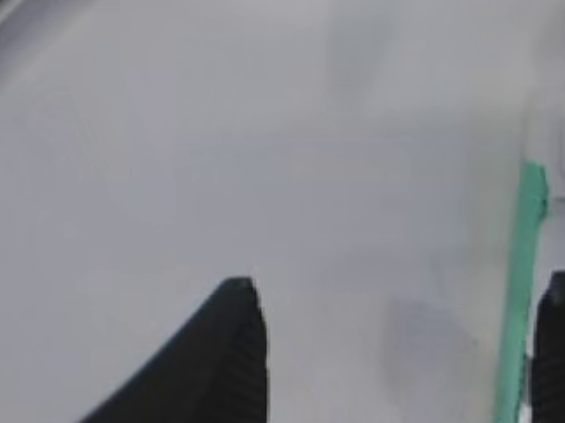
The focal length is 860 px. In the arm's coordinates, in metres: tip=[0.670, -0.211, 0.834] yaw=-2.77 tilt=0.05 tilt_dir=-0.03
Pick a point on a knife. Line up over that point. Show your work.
Knife: pixel (562, 192)
Where the gripper would land: (400, 193)
Gap right in the image ≈ 0.026 m
Gap up in the image ≈ 0.007 m
Image right, in the arm's axes = (cos(yaw), sin(yaw)) = (cos(-2.77), sin(-2.77)) = (-0.932, -0.363)
Image up, in the arm's axes = (-sin(yaw), cos(yaw)) = (0.363, -0.932)
Move = gap right * image right + gap up * image up = 0.026 * (-0.932, -0.363) + 0.007 * (0.363, -0.932) = (-0.022, -0.016) m
Goal = tip + move = (0.670, -0.211) + (-0.022, -0.016) = (0.648, -0.227) m
Length of the move = sqrt((-0.022)^2 + (-0.016)^2) = 0.027 m
Lined up to begin with (within 0.02 m)? 0.027 >= 0.02, so no
